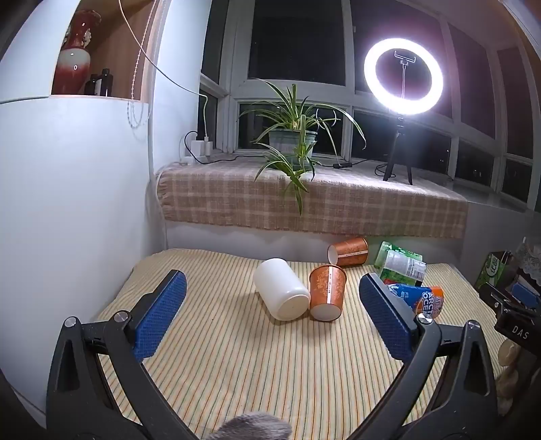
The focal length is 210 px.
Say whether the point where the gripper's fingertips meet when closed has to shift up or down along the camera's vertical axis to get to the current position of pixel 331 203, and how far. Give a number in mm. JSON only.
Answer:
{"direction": "up", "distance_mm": 60}

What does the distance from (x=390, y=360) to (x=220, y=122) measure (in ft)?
4.086

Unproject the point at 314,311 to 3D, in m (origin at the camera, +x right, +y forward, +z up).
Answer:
(0.069, 0.306, -0.156)

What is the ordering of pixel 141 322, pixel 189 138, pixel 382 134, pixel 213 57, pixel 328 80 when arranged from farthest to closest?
1. pixel 382 134
2. pixel 328 80
3. pixel 213 57
4. pixel 189 138
5. pixel 141 322

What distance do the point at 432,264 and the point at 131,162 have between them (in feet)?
2.967

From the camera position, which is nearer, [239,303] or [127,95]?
[239,303]

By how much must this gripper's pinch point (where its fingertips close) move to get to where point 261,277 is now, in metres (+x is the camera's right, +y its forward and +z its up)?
(-0.016, 0.212, -0.071)

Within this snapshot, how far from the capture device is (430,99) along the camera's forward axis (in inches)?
16.09

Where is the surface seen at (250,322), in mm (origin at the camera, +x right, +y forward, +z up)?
(-35, 310, -178)

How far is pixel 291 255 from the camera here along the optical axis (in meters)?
0.538

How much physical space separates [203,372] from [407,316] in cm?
26.7

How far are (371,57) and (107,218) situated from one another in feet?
2.726

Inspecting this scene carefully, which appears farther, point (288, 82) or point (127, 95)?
point (288, 82)

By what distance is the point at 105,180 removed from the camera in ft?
1.064

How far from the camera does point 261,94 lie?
41.81 inches

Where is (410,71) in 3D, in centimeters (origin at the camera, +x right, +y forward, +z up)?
(42.4, 41.4, 43.4)

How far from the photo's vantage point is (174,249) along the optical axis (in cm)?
51.4

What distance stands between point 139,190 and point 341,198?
502 millimetres

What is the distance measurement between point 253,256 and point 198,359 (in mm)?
338

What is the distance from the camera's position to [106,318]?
0.244m

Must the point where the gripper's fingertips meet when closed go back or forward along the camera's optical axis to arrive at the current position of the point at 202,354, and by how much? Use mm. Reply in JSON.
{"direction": "forward", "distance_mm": 106}

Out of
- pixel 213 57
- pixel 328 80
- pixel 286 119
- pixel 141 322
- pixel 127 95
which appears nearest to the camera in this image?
pixel 141 322

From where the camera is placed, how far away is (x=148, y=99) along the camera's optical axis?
42.0cm

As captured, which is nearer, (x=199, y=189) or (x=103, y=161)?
(x=103, y=161)

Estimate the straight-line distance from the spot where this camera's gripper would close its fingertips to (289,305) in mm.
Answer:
194

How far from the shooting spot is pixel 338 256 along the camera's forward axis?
0.447 m

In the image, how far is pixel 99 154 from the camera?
295 millimetres
